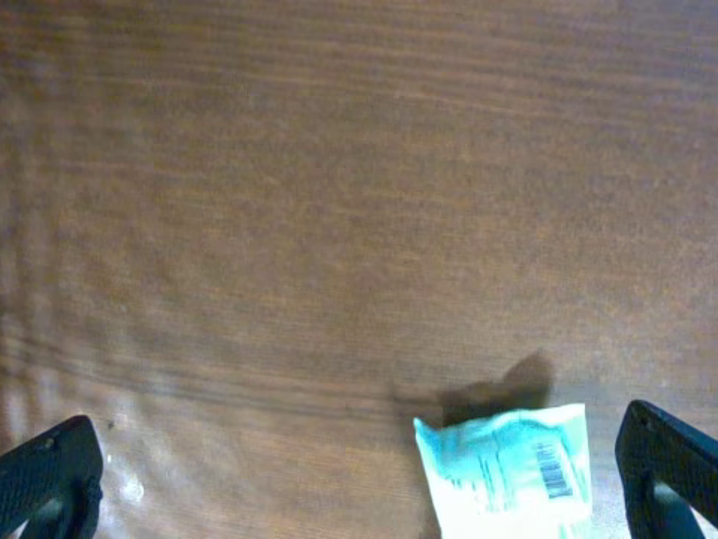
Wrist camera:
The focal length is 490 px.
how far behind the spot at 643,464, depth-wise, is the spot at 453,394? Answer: 163 mm
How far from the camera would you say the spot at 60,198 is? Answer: 256 mm
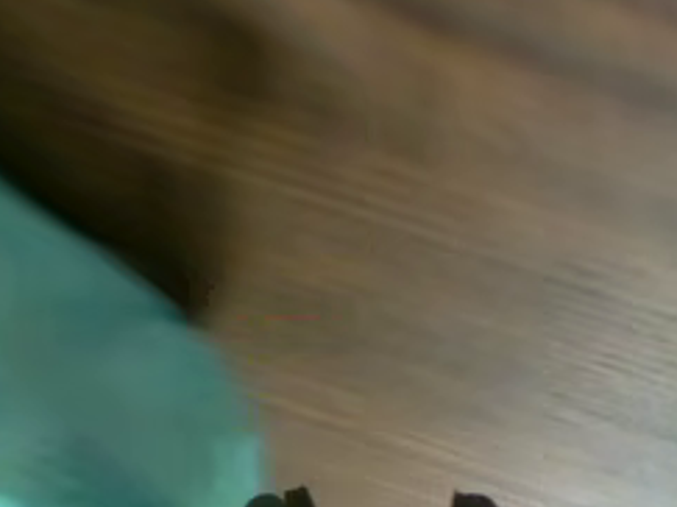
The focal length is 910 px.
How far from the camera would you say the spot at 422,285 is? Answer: 125 mm
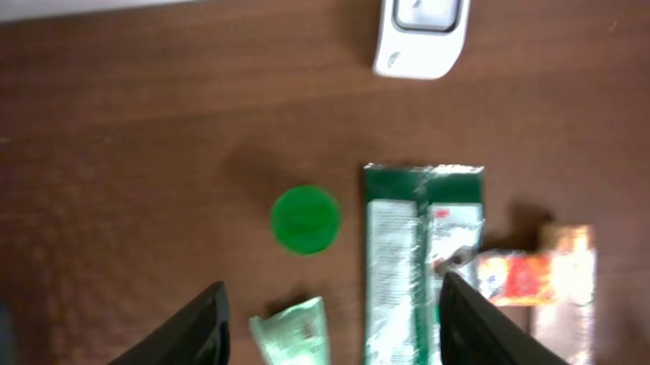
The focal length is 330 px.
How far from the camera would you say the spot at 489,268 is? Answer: 366 mm
